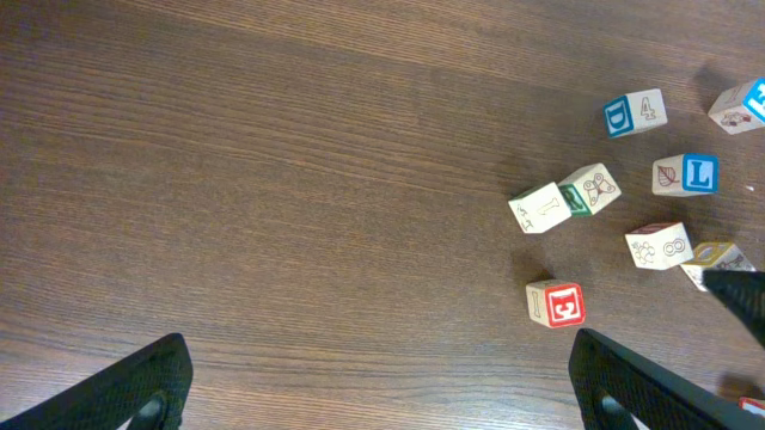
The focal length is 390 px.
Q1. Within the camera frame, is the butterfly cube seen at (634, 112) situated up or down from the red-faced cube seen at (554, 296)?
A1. Up

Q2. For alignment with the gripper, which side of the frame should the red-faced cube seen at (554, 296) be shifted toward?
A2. Left

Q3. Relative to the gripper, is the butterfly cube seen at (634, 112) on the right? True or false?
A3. True

